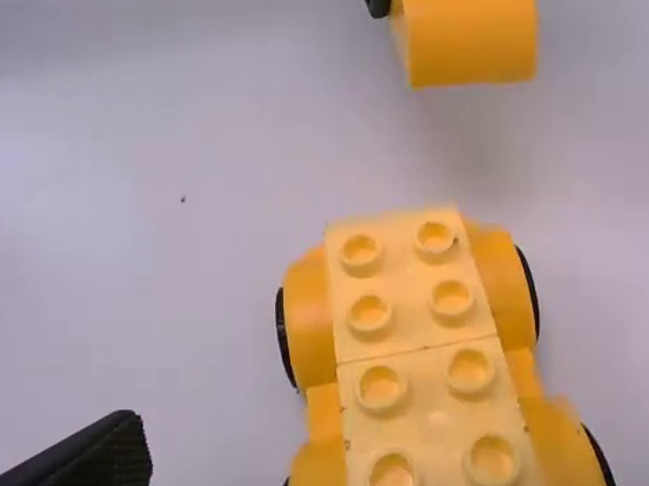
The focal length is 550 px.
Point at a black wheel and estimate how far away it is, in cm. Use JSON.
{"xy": [598, 450], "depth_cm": 10.1}
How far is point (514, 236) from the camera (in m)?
0.17
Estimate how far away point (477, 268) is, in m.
0.12
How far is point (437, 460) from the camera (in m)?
0.09
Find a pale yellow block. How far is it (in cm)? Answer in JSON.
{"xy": [403, 274], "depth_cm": 11.5}
